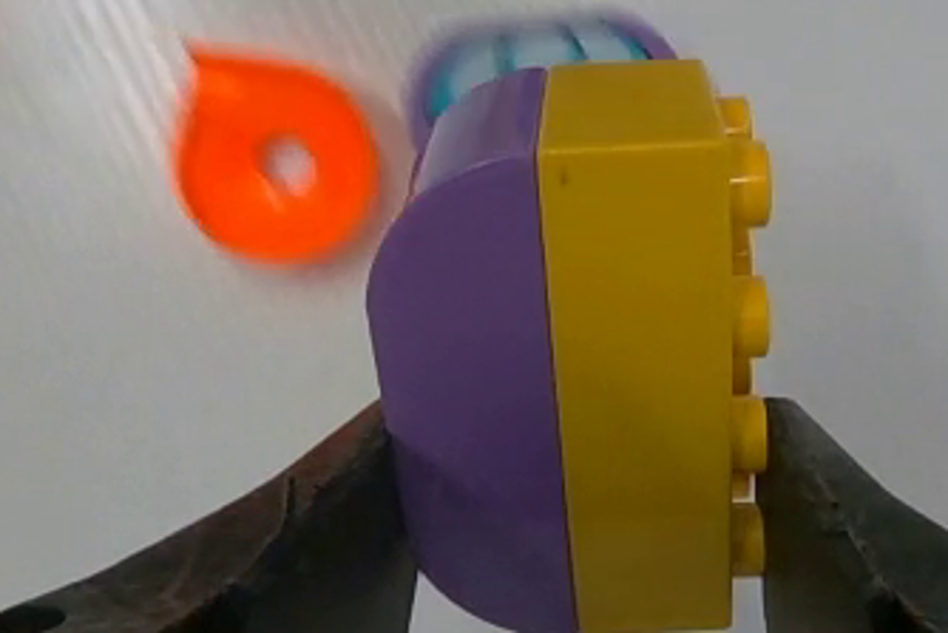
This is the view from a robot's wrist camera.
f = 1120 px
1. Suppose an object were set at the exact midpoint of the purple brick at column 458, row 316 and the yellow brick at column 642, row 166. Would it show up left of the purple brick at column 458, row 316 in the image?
No
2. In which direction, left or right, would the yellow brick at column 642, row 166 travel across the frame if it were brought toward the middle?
Left
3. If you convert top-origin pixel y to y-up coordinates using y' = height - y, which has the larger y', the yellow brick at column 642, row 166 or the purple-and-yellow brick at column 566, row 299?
The yellow brick
